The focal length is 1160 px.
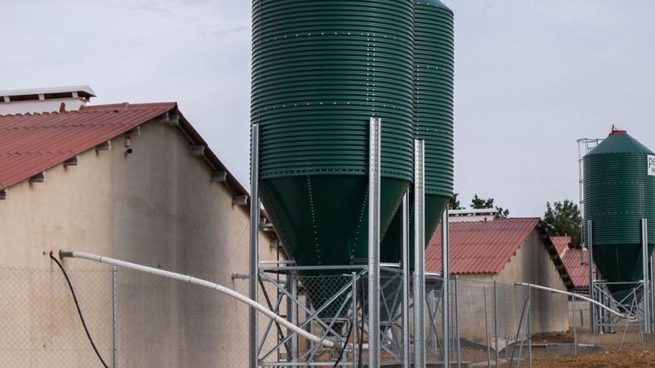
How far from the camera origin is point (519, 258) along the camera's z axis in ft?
150

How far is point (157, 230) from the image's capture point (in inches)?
915

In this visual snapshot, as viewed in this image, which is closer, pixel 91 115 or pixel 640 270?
pixel 91 115

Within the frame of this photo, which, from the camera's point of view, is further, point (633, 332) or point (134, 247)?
point (633, 332)

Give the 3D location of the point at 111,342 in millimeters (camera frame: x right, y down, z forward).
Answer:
(-3990, 2916, 21214)

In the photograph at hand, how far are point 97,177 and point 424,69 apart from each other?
6960 mm

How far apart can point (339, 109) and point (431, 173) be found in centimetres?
417

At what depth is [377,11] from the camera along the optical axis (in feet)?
66.4

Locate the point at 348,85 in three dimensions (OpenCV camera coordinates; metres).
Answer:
(0.37, -1.70, 19.95)

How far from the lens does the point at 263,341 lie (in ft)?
65.5

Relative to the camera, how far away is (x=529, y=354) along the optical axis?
24.5 metres

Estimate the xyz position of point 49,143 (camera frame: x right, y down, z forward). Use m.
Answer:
(-5.14, -0.76, 21.32)

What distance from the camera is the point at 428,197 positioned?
23.3 meters

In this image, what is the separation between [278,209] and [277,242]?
8.15 m

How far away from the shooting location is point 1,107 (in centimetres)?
2665

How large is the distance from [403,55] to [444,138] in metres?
3.38

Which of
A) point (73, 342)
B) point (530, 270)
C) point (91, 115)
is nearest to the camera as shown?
point (73, 342)

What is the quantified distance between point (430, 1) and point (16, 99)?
994 cm

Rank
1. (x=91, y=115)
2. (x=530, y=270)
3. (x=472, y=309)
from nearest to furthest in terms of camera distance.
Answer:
1. (x=91, y=115)
2. (x=472, y=309)
3. (x=530, y=270)

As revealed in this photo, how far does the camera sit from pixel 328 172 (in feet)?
64.9

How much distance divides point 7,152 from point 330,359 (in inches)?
286

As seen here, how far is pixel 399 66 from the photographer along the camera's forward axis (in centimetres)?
2061

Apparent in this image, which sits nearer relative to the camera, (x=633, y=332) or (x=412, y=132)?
(x=412, y=132)
